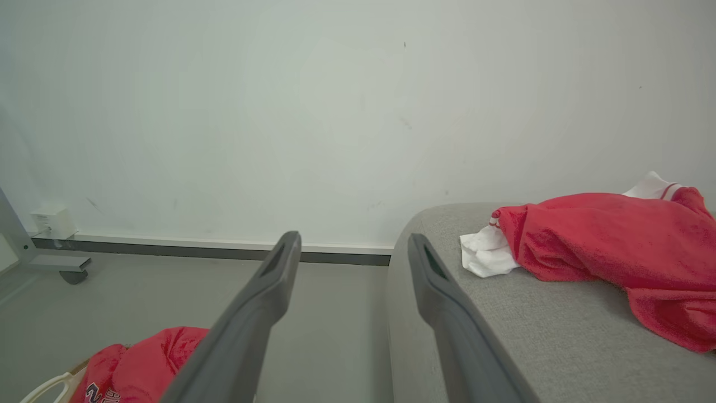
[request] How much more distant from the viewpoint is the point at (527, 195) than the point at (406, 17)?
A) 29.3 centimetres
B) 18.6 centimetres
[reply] B
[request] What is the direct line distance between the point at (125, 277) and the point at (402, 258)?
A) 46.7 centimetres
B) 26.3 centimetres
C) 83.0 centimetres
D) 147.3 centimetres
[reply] C
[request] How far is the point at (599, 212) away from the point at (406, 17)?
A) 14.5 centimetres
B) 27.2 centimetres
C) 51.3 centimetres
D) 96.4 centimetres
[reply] C
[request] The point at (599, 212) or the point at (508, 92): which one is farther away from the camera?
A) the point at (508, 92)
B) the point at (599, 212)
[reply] A
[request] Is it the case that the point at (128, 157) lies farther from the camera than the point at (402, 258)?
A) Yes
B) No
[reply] A
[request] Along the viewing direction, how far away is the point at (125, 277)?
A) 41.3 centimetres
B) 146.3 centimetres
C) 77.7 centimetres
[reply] C
